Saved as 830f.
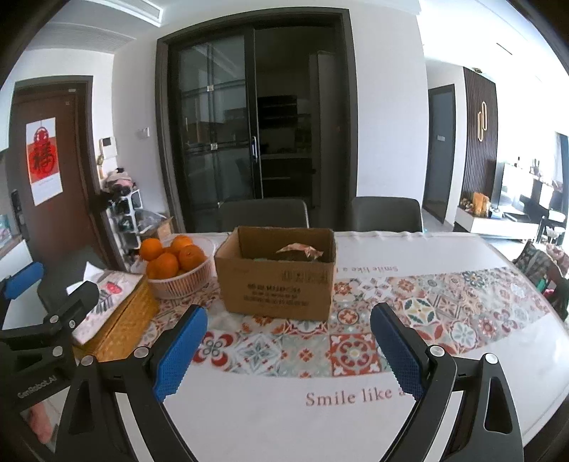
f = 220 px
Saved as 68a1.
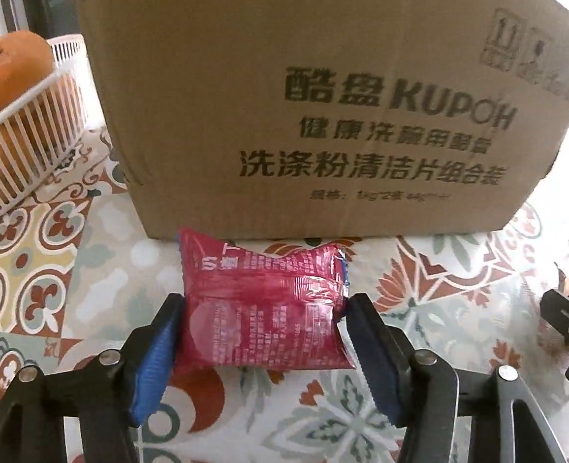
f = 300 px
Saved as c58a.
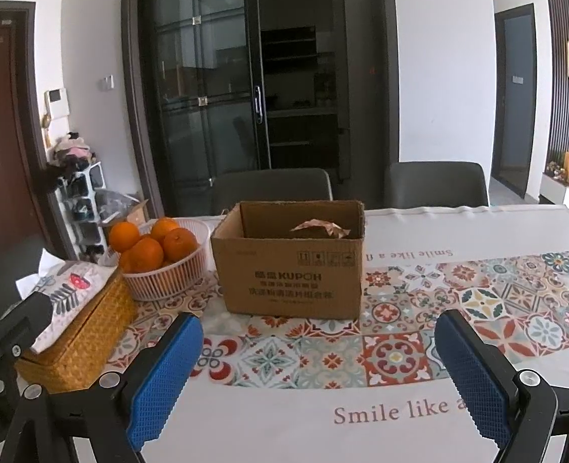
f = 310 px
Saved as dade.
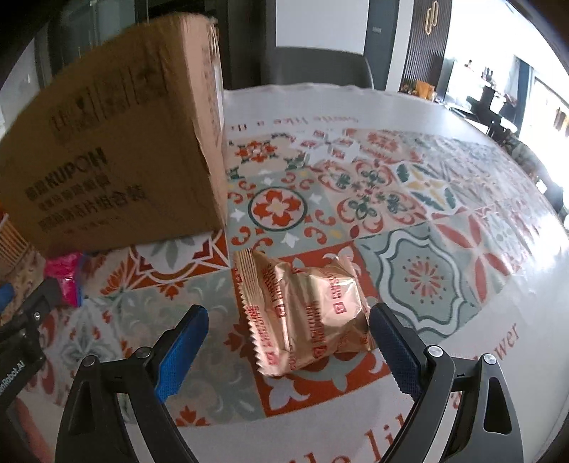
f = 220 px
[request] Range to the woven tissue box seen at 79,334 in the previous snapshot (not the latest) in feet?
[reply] 1.2 ft or so.
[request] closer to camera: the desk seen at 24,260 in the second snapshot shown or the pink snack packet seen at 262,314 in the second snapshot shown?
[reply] The pink snack packet, I think.
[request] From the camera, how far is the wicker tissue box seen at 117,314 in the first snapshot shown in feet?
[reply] 1.1 ft from the camera.
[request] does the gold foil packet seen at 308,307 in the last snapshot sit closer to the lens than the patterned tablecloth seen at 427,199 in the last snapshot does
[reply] Yes
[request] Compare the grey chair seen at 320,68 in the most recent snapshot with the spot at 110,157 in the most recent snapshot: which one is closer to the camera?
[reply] I'd say the spot at 110,157 in the most recent snapshot.
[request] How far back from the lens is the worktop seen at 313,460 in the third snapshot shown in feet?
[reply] Roughly 0.9 ft.
